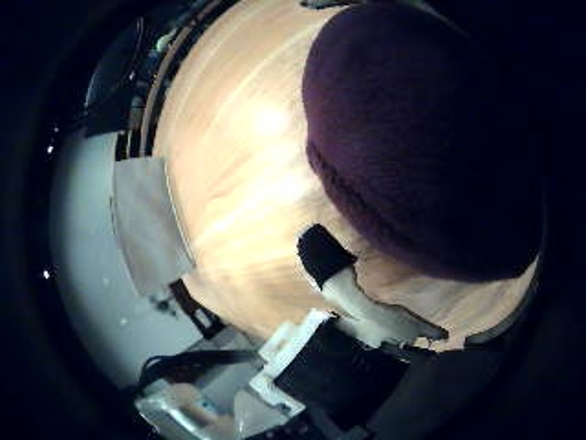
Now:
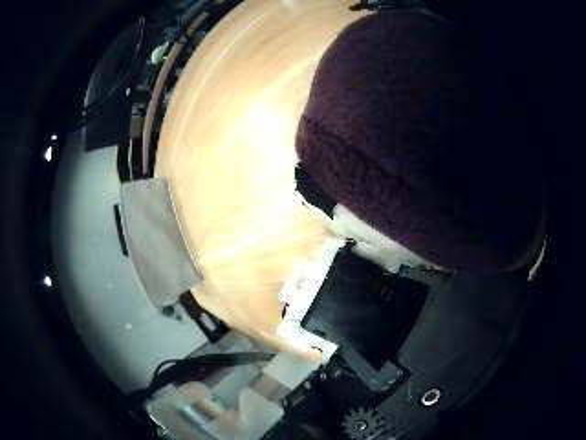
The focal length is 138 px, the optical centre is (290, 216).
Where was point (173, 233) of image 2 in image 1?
[166, 216]
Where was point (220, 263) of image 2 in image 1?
[215, 244]
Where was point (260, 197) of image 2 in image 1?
[270, 144]
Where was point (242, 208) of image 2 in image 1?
[245, 164]
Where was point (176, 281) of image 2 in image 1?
[166, 267]
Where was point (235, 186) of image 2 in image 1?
[239, 139]
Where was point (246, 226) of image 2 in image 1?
[248, 187]
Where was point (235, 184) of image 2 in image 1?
[239, 137]
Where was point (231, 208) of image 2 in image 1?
[232, 168]
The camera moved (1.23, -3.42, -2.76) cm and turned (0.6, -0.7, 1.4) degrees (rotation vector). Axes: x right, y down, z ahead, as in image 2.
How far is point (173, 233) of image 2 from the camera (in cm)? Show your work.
In image 1: (166, 216)
Lens distortion: too large to triangulate
Estimated depth ~ 29.2 cm
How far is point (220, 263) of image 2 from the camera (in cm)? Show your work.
In image 1: (215, 244)
Lens distortion: too large to triangulate
Estimated depth ~ 21.5 cm
